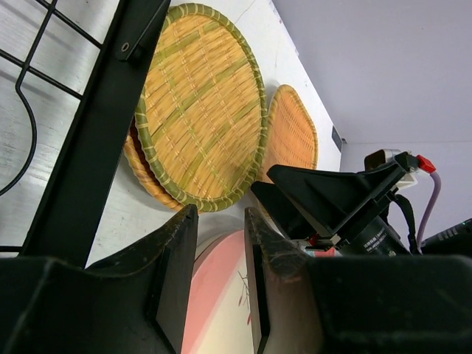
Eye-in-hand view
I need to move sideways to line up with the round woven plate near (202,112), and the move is 2.1 cm to the left.
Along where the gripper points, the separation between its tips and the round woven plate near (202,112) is 13.4 cm.
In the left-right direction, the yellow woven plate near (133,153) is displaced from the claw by 6.2 cm to the left.
